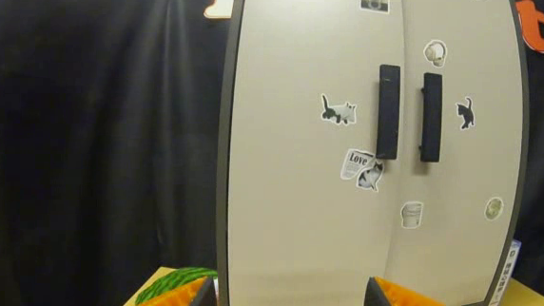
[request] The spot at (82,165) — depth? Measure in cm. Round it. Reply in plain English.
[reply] The spot at (82,165) sits 69 cm from the camera.
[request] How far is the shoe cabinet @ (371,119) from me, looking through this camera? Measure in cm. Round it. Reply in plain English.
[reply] The distance from the camera to the shoe cabinet @ (371,119) comes out to 39 cm.
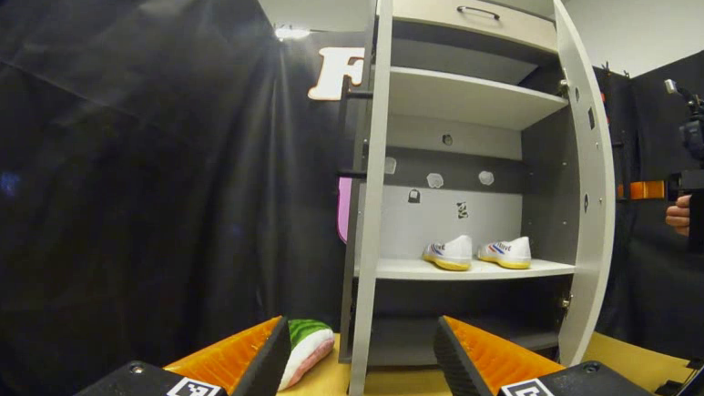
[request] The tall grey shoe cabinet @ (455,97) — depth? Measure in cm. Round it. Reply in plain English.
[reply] The tall grey shoe cabinet @ (455,97) sits 67 cm from the camera.
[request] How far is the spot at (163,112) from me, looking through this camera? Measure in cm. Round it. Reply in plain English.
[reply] The distance from the camera to the spot at (163,112) comes out to 52 cm.
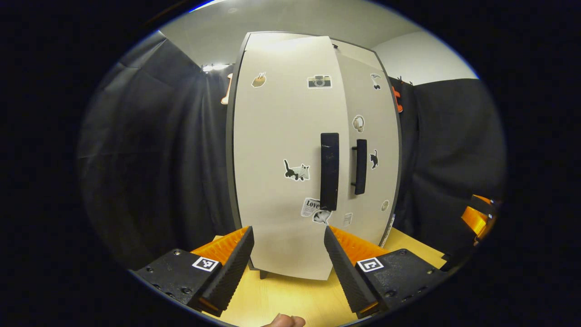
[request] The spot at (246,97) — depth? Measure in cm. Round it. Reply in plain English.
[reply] The spot at (246,97) sits 28 cm from the camera.
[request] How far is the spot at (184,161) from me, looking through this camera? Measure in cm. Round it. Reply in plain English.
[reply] The distance from the camera to the spot at (184,161) comes out to 69 cm.
